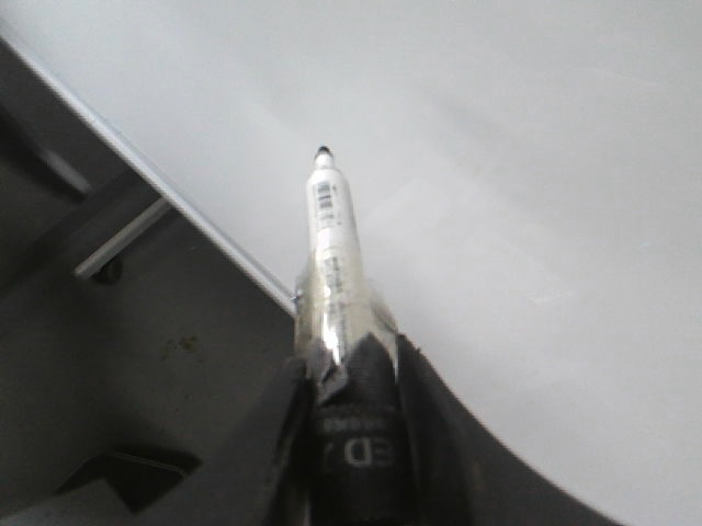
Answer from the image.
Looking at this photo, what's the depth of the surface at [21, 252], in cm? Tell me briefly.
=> Depth: 118.2 cm.
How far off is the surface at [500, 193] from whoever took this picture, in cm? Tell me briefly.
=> I'd say 29.3 cm.
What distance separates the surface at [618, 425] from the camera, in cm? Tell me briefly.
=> About 30.1 cm.
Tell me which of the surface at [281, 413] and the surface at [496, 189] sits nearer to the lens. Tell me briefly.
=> The nearer one is the surface at [281, 413].
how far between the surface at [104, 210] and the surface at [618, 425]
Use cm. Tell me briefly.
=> Roughly 120.4 cm in a straight line.
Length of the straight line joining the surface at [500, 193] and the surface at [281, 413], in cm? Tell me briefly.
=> I get 23.3 cm.
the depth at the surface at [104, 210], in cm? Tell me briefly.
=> 125.6 cm or so.
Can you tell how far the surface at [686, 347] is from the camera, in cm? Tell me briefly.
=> Approximately 26.3 cm.
